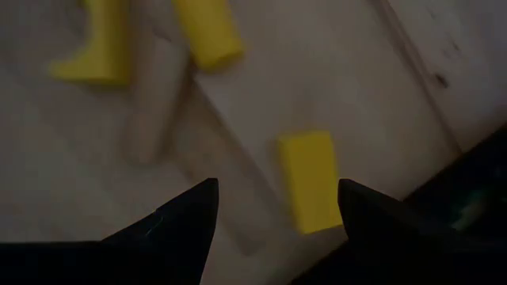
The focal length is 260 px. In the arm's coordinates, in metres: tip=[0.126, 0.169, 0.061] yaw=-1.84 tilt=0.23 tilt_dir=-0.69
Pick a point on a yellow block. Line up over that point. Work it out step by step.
Yellow block: pixel (309, 180)
Going straight down, the gripper lands at: (260, 155)
Error right in the image ≈ 0.025 m
Error up in the image ≈ -0.010 m
Image right, in the arm's axes = (cos(yaw), sin(yaw)) = (cos(-1.84), sin(-1.84)) = (-0.266, -0.964)
Image up, in the arm's axes = (-sin(yaw), cos(yaw)) = (0.964, -0.266)
Move = error right · image right + error up · image up = 0.025 · (-0.266, -0.964) + (-0.010) · (0.964, -0.266) = (-0.016, -0.021) m
New position = tip + move = (0.126, 0.169) + (-0.016, -0.021) = (0.110, 0.148) m
Length of the move = √((-0.016)² + (-0.021)²) = 0.026 m
Lined up already (within 0.02 m)? 0.026 ≥ 0.02, so no
